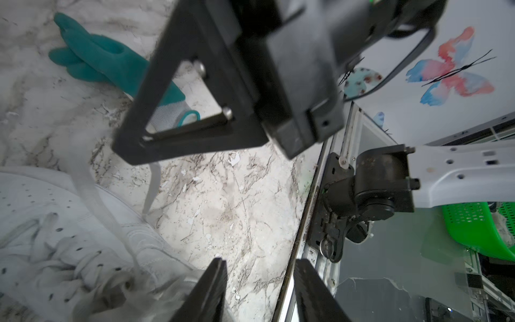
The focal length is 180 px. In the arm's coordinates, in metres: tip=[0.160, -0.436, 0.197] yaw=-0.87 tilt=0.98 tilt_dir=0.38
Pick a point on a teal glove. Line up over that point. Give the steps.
Teal glove: pixel (111, 61)
Going straight down, the gripper lands at: (204, 260)
Error right in the image: about -0.153 m
Error up in the image: about 0.219 m
Image right, in the arm's axes = (cos(yaw), sin(yaw)) = (cos(-0.87), sin(-0.87)) = (0.645, -0.764)
Image up, in the arm's axes = (-sin(yaw), cos(yaw)) = (0.764, 0.645)
Move = error right * image right + error up * image up = -0.153 * (0.645, -0.764) + 0.219 * (0.764, 0.645) = (0.069, 0.258) m
Target = tip + move = (0.160, -0.436) + (0.069, 0.258) = (0.229, -0.178) m
Distance to move = sqrt(0.069^2 + 0.258^2) = 0.267 m
Already lined up (within 0.02 m)? 0.267 >= 0.02, so no
